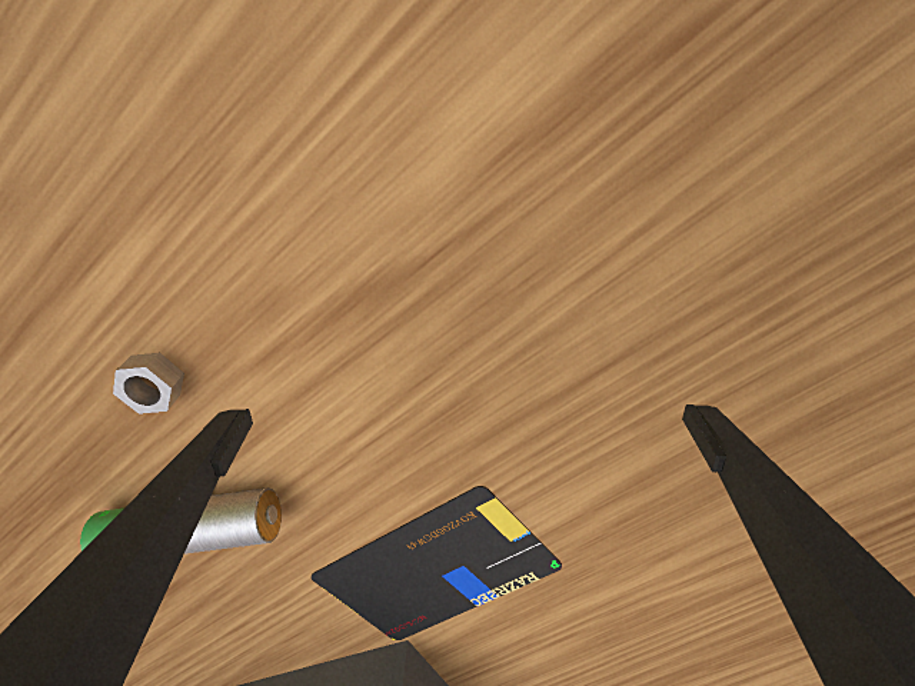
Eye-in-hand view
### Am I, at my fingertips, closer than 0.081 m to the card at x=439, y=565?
No.

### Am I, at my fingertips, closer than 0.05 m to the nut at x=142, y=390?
No.

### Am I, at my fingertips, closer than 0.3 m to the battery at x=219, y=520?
Yes.

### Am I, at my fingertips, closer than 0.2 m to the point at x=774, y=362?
Yes.

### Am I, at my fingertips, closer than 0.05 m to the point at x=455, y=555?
No.

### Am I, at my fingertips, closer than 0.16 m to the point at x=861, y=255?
Yes.

